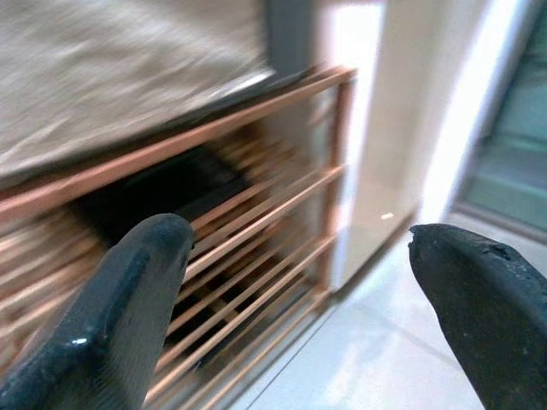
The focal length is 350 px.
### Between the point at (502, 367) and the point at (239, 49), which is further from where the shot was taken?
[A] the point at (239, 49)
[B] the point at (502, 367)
A

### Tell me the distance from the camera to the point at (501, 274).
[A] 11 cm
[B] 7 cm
B

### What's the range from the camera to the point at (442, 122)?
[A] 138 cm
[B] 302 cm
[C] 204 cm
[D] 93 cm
D

